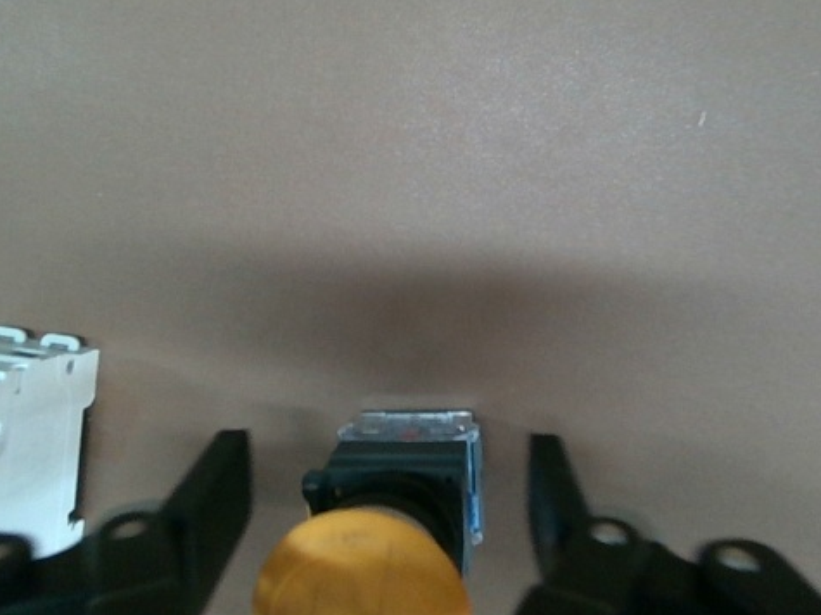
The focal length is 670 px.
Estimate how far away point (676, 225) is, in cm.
18.0
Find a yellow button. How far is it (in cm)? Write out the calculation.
Pixel: (355, 572)
Endpoints: (261, 571), (457, 571)
Span in pixels = 457 - 261 = 196 px
True span ~ 3.4 cm
Distance from the camera = focal length * true span / span in pixels = 670 * 3.4 / 196 = 11.6 cm
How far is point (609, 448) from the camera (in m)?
0.184
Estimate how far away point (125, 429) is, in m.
0.198
